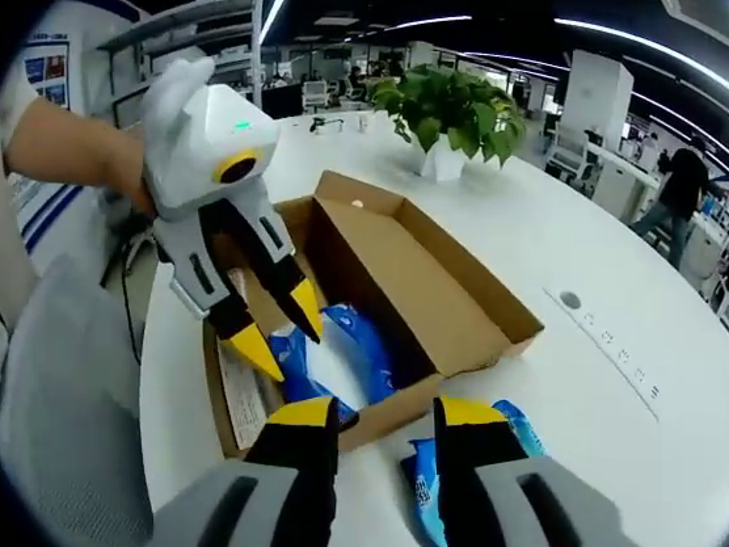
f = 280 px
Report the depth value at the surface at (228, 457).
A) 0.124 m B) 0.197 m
A) 0.124 m
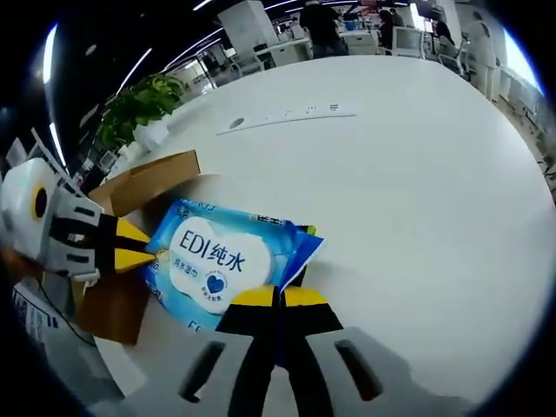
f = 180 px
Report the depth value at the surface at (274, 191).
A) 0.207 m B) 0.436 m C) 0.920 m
A) 0.207 m
